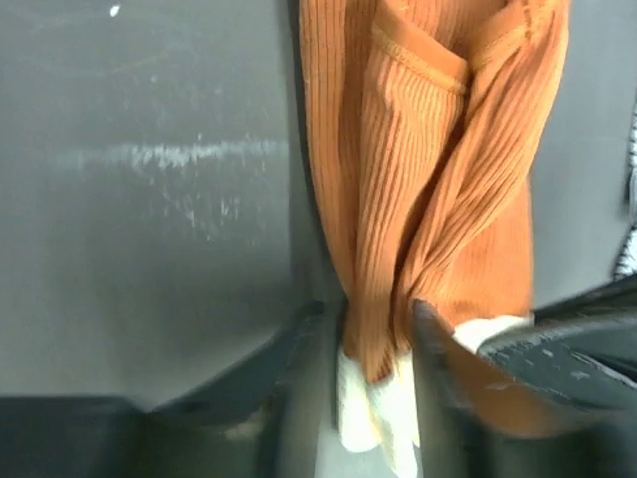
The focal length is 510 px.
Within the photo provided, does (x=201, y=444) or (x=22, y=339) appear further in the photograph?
(x=22, y=339)

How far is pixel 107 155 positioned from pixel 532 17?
0.352ft

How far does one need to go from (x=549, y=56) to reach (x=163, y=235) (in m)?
0.107

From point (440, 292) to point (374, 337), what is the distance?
0.025 meters

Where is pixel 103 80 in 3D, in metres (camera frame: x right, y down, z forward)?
(-0.044, -0.033, 0.108)

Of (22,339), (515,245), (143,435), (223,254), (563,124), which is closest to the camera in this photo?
(143,435)

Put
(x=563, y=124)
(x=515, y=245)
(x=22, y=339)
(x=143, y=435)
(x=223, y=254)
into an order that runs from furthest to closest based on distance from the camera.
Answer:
(x=563, y=124)
(x=515, y=245)
(x=223, y=254)
(x=22, y=339)
(x=143, y=435)

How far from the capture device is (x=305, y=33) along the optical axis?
130 mm

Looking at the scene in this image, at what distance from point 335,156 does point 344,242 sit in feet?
0.076

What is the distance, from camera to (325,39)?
128 millimetres

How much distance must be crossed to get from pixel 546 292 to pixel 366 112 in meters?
0.156

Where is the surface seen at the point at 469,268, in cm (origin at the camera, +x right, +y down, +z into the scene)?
(4.7, 0.9, 15.6)

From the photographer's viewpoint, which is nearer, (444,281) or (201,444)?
(201,444)

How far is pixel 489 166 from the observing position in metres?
0.135

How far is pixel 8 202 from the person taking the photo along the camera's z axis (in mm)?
103

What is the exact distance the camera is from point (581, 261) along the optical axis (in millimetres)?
250

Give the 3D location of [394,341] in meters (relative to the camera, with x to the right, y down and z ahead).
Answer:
(0.022, 0.029, 0.144)

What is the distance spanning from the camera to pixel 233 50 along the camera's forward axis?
0.123 m

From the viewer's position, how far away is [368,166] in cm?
12.9

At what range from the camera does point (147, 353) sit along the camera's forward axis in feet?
0.413

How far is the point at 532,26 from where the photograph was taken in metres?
0.126

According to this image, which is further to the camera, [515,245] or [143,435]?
[515,245]

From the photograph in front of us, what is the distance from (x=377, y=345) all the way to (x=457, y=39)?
88 millimetres
